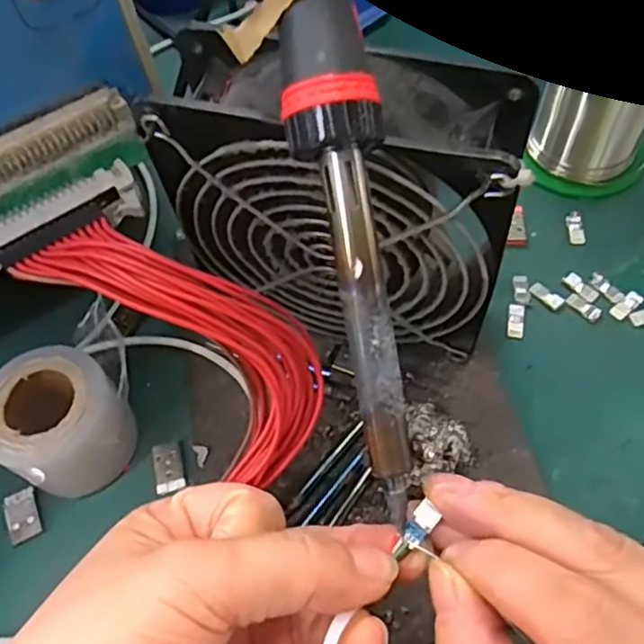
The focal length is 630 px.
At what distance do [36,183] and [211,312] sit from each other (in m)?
0.08

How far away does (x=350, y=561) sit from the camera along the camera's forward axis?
15.9 centimetres

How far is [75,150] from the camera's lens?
0.22m

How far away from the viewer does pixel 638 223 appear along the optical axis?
0.30m

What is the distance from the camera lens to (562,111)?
1.009 ft

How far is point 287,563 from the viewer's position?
5.90 inches

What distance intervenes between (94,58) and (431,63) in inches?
4.60

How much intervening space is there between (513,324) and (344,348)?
0.08 metres

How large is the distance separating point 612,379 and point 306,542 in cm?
17.1

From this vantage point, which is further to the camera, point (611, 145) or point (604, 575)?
point (611, 145)

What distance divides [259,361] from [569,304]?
0.16 m

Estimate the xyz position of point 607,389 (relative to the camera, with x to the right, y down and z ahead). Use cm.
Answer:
(12.0, 2.8, 26.6)

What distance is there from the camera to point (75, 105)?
22.4 cm

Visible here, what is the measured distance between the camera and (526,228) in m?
0.31

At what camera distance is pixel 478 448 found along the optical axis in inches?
9.85

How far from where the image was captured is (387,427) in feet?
0.54

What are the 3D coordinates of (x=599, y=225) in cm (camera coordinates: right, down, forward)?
(13.4, -4.7, 30.6)

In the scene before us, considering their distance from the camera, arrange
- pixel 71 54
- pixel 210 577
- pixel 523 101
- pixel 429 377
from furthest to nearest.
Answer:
pixel 429 377 > pixel 71 54 > pixel 523 101 > pixel 210 577

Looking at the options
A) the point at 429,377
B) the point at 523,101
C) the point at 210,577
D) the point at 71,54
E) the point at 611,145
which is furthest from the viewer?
the point at 611,145

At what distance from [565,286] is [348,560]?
18.4 cm

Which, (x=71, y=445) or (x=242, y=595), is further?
(x=71, y=445)

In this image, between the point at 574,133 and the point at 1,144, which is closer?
the point at 1,144

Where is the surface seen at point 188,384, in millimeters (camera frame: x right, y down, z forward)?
(-58, 27, 276)
